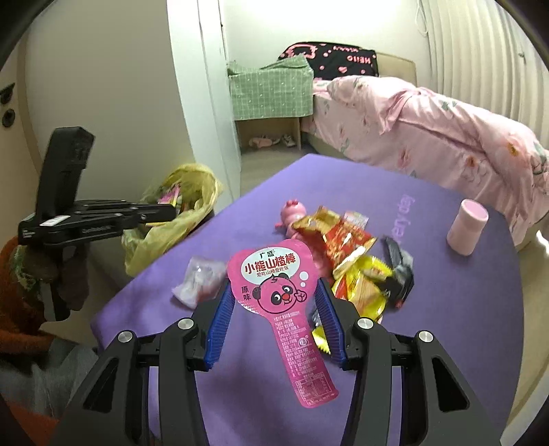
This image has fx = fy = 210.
Q1. How far off is the purple table at (445,308) from whoever took this picture?
A1. 6.9 inches

Q2. Depth-wise, how much farther is the black wrapper at (399,271) than the pink lollipop-shaped snack packet at (277,291)?
A2. 3.4 inches

Q3. Compute the depth of the spot at (422,212) in camera coordinates.
A3. 11.9 inches

